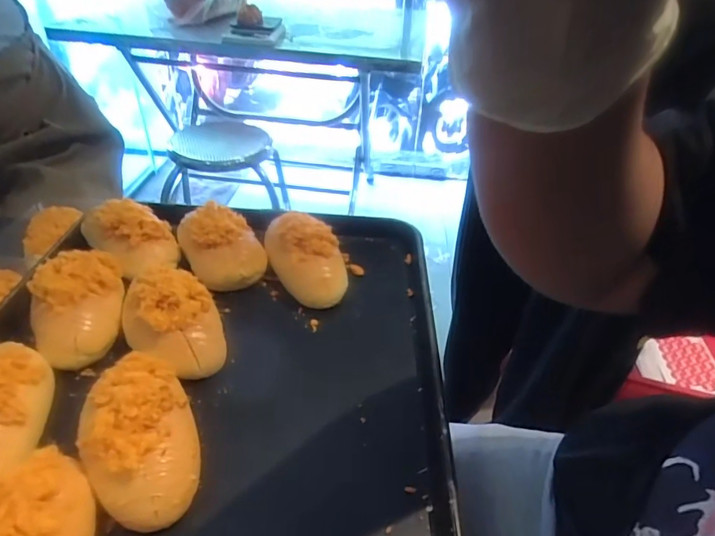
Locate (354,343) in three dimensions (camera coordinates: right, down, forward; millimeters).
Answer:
(-3, 74, 466)

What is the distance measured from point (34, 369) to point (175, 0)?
7.304ft

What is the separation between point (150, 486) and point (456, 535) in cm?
20.2

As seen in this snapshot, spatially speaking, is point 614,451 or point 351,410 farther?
point 351,410

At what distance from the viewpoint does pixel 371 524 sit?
336 millimetres

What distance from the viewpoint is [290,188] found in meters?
1.945

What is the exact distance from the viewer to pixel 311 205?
2.088 metres

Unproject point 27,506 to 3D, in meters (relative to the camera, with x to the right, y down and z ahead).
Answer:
(-0.189, 0.137, 0.275)

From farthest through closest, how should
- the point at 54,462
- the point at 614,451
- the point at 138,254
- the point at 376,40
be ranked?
the point at 376,40 → the point at 138,254 → the point at 614,451 → the point at 54,462

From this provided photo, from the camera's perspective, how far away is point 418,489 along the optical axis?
0.355 meters

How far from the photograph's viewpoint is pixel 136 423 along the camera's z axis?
0.324 metres

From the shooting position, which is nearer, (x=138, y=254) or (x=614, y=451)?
(x=614, y=451)

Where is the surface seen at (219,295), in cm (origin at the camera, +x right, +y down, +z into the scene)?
(-14.8, 3.0, 51.3)

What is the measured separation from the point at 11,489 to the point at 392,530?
0.237 meters

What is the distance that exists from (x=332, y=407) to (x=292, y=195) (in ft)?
5.424

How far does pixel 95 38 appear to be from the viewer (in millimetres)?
1669

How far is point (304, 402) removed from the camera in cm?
41.3

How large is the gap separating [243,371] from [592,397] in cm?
60.9

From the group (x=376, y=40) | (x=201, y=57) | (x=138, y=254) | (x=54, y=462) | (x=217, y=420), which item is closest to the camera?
(x=54, y=462)

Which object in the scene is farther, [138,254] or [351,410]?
[138,254]

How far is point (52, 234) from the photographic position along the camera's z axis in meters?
0.590

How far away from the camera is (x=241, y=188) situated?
2.246 metres

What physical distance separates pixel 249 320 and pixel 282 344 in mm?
51
